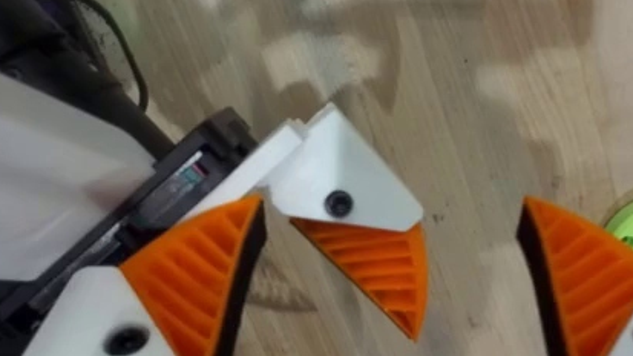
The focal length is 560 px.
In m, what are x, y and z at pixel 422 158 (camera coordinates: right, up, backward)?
(0.071, 0.013, -0.371)

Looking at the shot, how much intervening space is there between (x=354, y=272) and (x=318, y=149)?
0.057m

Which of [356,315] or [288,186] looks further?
[356,315]

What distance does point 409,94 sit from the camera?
36.2 cm

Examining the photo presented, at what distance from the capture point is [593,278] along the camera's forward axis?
5.50 inches

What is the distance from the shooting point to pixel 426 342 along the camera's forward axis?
1.330 ft

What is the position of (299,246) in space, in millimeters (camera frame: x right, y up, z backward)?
(-11, -49, -404)

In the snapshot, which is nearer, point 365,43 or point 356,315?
point 365,43

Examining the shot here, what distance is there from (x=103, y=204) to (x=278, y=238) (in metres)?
0.217

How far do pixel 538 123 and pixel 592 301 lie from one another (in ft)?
0.786

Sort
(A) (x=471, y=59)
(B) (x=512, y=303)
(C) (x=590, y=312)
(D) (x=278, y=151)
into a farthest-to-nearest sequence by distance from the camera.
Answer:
(B) (x=512, y=303) → (A) (x=471, y=59) → (D) (x=278, y=151) → (C) (x=590, y=312)

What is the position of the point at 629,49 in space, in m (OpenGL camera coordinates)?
(0.192, 0.079, -0.329)

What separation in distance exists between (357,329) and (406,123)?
15.8 centimetres

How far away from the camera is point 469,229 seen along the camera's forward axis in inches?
14.85

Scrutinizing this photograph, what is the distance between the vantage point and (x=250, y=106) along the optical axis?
384 mm

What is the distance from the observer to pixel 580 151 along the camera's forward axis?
13.78 inches

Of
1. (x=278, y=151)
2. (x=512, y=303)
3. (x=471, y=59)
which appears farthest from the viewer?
(x=512, y=303)

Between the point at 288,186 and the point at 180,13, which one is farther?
the point at 180,13

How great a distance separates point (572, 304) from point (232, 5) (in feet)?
0.982

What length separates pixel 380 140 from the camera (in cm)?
37.3

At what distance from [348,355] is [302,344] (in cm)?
3.6

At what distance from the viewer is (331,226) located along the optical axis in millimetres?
233

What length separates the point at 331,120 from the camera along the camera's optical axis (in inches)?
8.43
